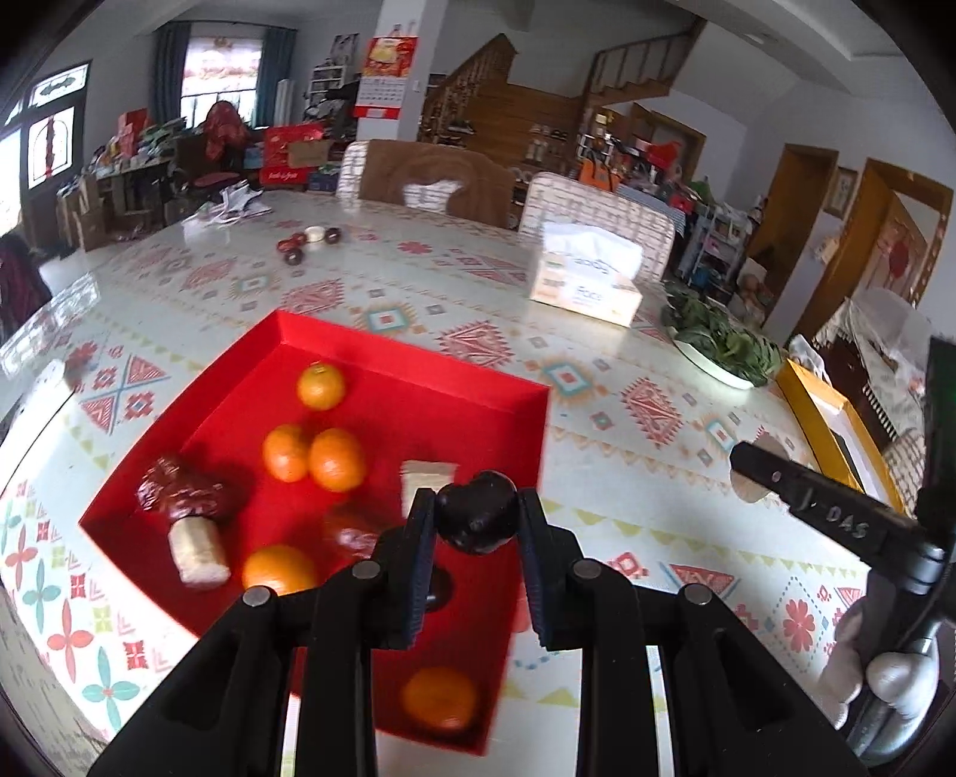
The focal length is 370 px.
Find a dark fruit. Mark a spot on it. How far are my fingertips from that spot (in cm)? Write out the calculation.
Where the fingertips would meet: at (476, 499), depth ≈ 13.1 cm
Dark fruit: at (476, 516), depth ≈ 10.6 cm
Ahead = object depth − fingertip depth = 10.6 − 13.1 = -2.5 cm
Right of the fingertips ≈ 0.0 cm
Down from the fingertips ≈ -0.1 cm
Total distance = √(ahead² + right² + down²) = √((-2.5)² + 0.0² + (-0.1)²) = 2.5 cm
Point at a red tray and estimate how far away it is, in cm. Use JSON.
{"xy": [413, 403], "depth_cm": 27.4}
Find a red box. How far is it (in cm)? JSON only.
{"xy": [276, 135], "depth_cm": 183.6}
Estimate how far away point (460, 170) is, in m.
0.798
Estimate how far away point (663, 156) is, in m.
2.272
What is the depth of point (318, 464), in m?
0.185
